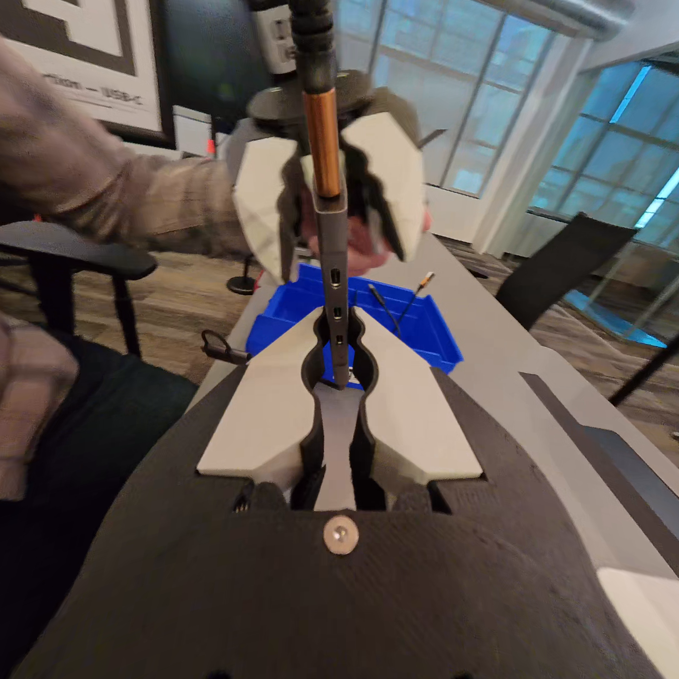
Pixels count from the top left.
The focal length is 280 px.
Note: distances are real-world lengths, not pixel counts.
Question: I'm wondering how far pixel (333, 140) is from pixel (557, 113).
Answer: ~5.65 metres.

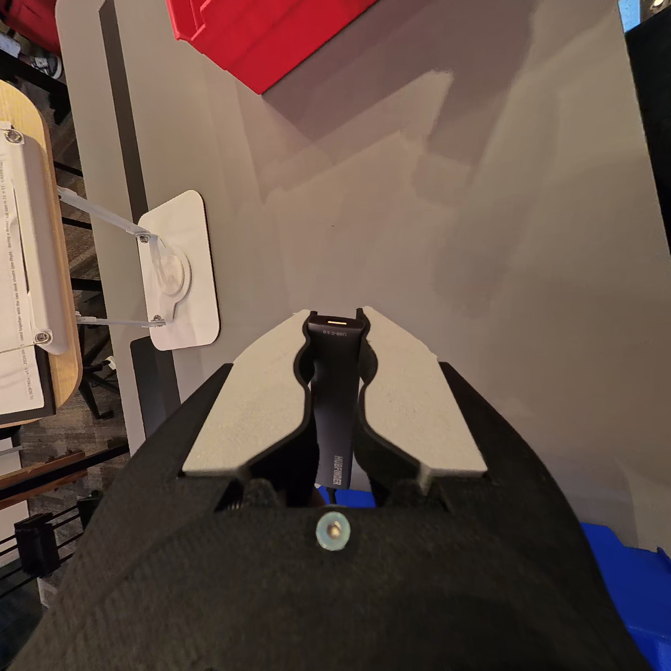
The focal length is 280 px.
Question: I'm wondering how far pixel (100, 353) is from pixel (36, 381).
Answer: ~2.04 metres.

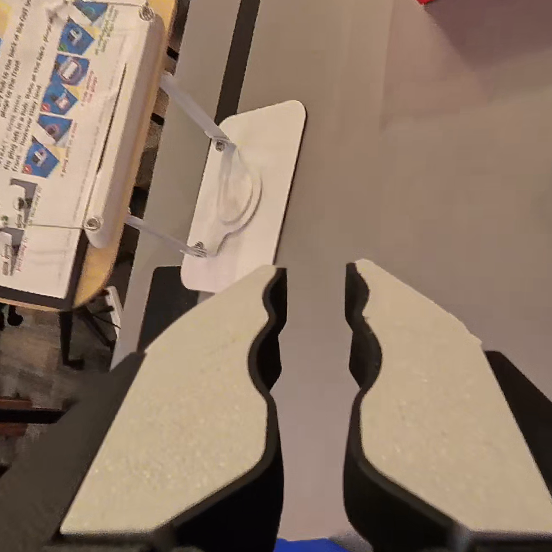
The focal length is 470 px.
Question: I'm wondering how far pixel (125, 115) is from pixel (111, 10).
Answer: ~0.11 metres.

